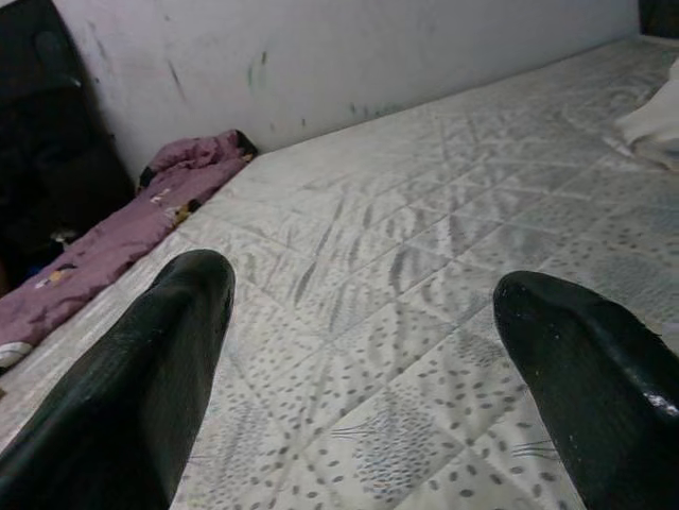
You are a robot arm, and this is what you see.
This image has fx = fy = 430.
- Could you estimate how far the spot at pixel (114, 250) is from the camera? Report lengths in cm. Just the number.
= 109.3
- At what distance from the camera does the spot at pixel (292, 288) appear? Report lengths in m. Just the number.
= 0.631
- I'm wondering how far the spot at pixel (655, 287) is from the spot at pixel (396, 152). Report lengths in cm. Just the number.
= 71.8
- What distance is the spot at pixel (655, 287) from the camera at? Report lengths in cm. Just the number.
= 40.2
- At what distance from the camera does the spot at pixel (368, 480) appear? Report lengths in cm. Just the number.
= 32.9
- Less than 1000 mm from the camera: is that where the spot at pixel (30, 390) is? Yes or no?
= Yes
